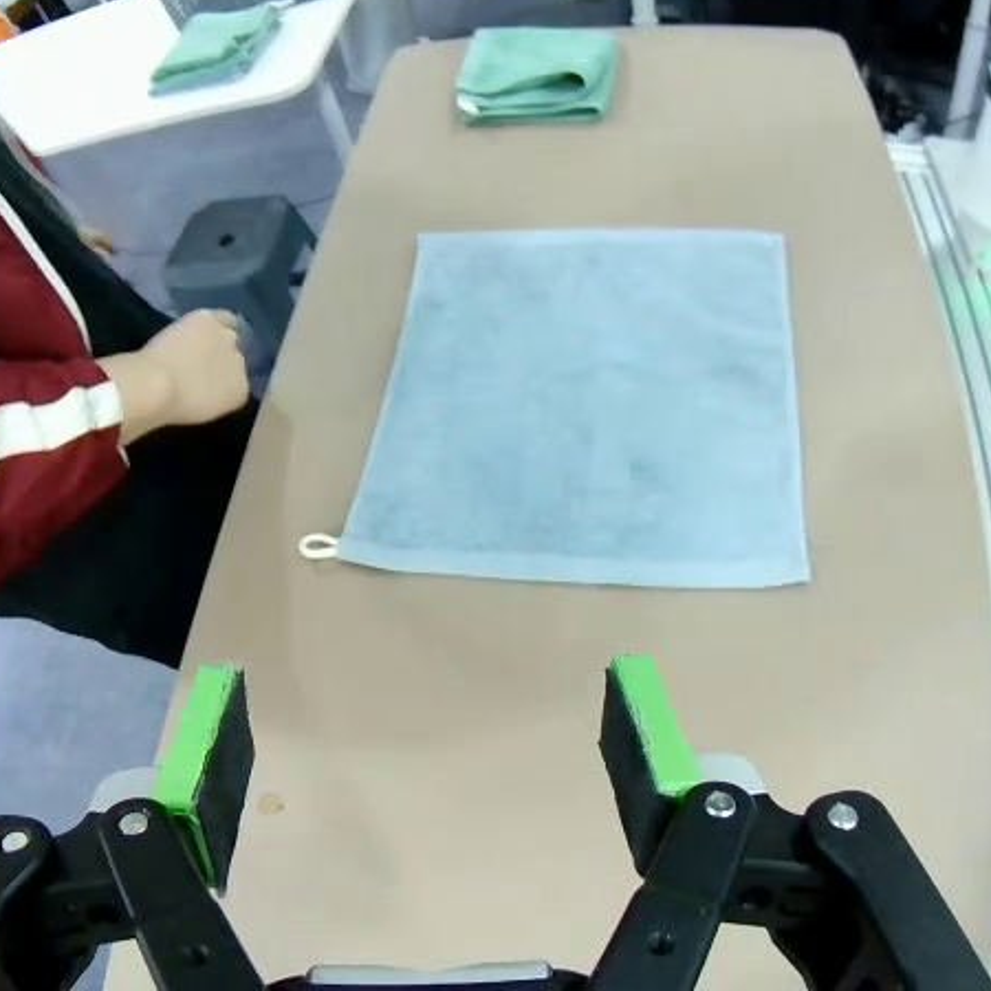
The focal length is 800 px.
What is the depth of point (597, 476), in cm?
58.8
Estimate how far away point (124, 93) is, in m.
1.14
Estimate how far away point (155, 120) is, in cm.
106.9
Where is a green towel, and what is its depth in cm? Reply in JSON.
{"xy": [520, 75], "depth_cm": 83.1}
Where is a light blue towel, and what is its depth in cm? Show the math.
Position in the image: (589, 428)
Opposite edges: (383, 401), (797, 411)
Size in pixels = sqrt((797 - 383)**2 + (411 - 401)**2) = 414 px
True size ~ 33.8 cm
Distance = focal length * true size / size in pixels = 800 * 33.8 / 414 = 65.3 cm
